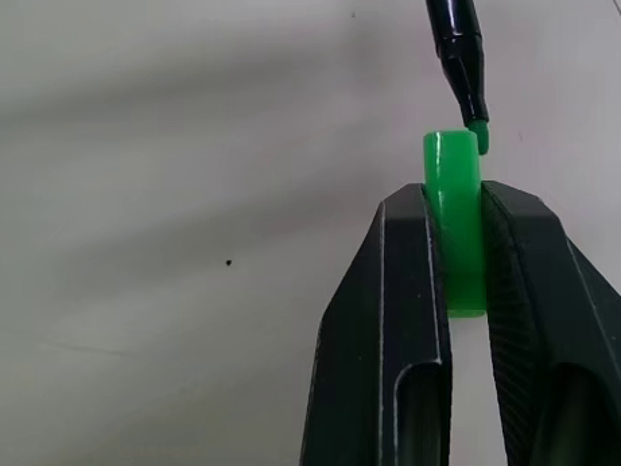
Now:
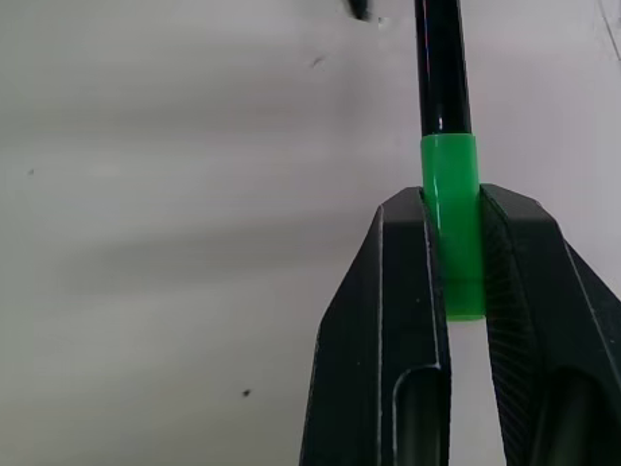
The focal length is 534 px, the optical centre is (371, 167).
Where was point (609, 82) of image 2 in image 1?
out of view
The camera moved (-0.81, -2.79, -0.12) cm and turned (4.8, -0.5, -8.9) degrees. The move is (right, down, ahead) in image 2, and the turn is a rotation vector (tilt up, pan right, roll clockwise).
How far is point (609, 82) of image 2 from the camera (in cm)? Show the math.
Same point in image 1: out of view, so can't triangulate
Depth: about 27.3 cm
